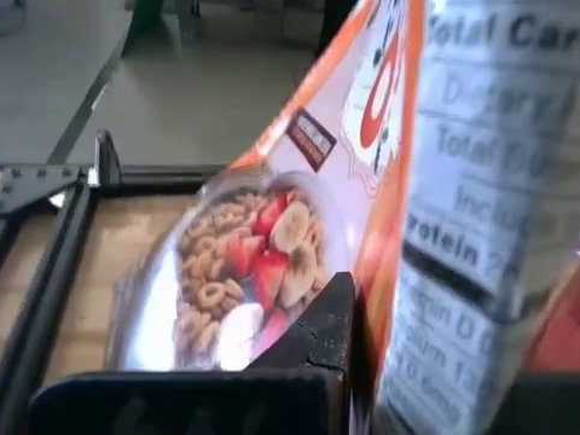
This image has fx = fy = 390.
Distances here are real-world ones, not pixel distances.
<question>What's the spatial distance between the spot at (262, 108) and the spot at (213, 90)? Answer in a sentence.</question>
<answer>Taking depth into account, the spot at (262, 108) and the spot at (213, 90) are 0.34 m apart.</answer>
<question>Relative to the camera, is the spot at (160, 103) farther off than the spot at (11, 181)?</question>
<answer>Yes.</answer>
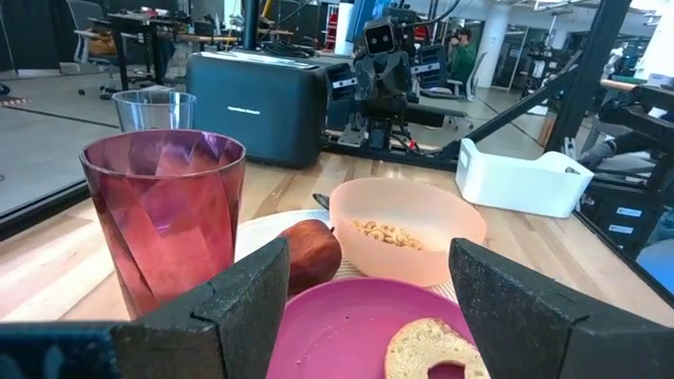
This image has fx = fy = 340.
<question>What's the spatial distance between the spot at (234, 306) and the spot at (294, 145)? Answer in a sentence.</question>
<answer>Taking depth into account, the spot at (234, 306) and the spot at (294, 145) are 0.54 m apart.</answer>
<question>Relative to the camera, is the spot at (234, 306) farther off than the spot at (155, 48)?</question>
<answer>No.</answer>
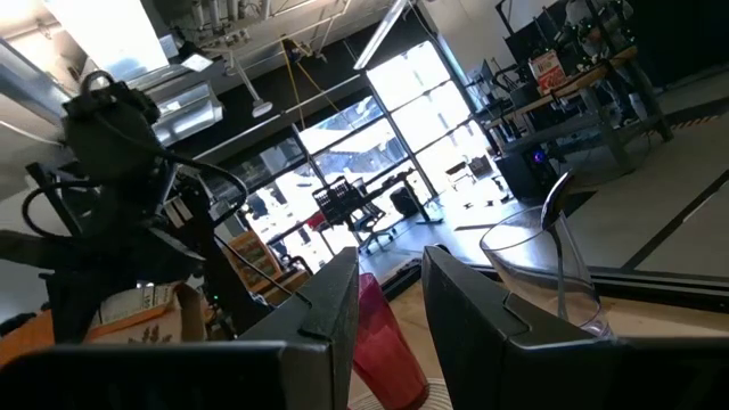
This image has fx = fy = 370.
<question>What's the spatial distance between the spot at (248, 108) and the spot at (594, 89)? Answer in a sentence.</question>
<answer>Taking depth into account, the spot at (248, 108) and the spot at (594, 89) are 3.74 m apart.</answer>
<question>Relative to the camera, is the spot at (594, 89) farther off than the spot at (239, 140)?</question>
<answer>No.</answer>
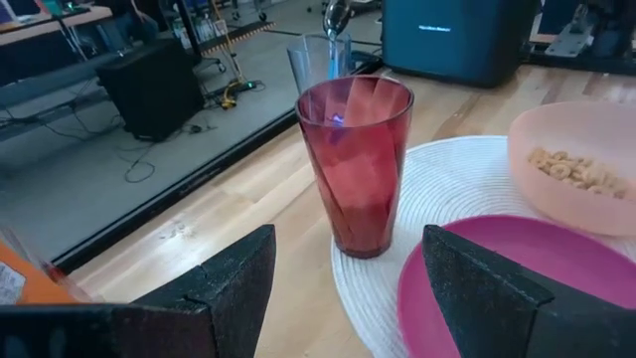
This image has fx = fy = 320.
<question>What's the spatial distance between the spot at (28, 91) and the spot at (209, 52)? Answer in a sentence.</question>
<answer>Taking depth into account, the spot at (28, 91) and the spot at (209, 52) are 1.77 m apart.</answer>
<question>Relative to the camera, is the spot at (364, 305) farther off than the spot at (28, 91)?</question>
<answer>No.</answer>
